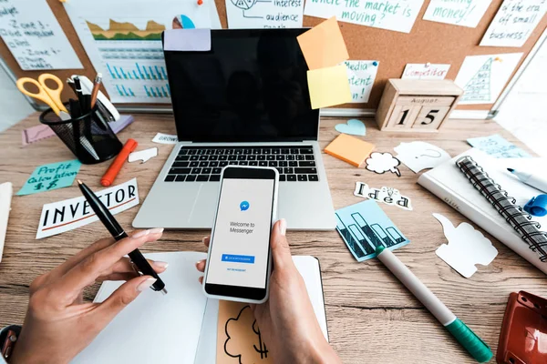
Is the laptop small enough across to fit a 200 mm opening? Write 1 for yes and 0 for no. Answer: 0
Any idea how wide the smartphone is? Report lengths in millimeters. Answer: 64
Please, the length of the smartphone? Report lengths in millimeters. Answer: 152
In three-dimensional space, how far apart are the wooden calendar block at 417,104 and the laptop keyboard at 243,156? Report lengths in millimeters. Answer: 315
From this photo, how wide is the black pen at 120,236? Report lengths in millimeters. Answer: 12
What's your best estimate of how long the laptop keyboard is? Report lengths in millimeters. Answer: 228
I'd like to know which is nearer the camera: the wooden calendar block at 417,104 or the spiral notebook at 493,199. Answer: spiral notebook
